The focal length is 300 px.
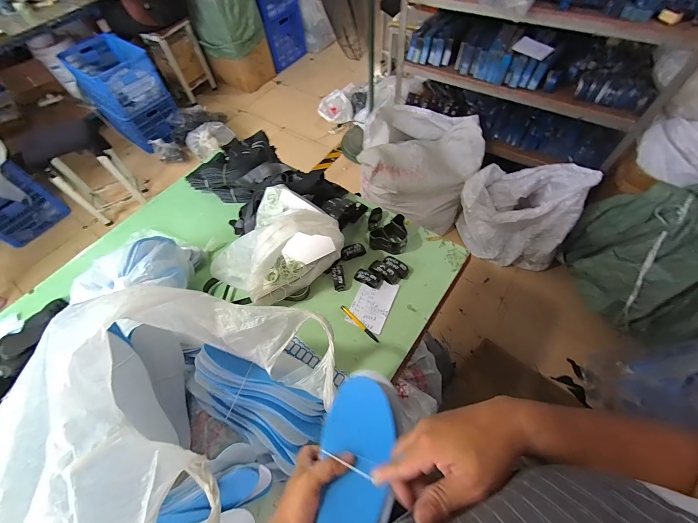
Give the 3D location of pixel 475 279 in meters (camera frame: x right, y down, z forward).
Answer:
(0.688, 0.100, 1.634)

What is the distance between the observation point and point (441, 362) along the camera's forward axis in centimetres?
133.8

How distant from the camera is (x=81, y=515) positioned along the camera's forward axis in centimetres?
37.5

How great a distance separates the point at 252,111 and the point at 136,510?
8.814 ft

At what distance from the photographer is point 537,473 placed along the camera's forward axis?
0.24 meters

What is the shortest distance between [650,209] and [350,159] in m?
1.64

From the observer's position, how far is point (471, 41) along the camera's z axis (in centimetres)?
129.6

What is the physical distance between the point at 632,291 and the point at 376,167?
48.05 inches

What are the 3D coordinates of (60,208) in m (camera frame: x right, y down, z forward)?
(-1.942, -0.360, 2.028)

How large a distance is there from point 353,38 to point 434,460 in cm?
164.3

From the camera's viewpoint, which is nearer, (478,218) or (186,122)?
(478,218)

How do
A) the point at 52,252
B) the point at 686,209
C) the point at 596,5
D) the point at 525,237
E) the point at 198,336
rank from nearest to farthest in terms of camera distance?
the point at 198,336, the point at 596,5, the point at 686,209, the point at 525,237, the point at 52,252

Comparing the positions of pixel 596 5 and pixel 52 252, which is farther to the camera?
pixel 52 252

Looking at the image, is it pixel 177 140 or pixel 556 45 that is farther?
pixel 177 140

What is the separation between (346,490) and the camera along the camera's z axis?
1.182ft

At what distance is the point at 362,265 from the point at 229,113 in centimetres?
224.6

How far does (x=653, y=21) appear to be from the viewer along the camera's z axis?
0.89m

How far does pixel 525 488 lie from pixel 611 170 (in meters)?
1.54

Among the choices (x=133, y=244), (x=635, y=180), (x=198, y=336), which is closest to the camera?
(x=198, y=336)

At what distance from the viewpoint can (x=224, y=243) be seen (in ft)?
3.25

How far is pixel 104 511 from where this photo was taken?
0.38m

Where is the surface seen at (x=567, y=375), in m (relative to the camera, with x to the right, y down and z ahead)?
(0.996, 0.522, 1.376)

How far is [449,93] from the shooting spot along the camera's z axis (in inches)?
66.17
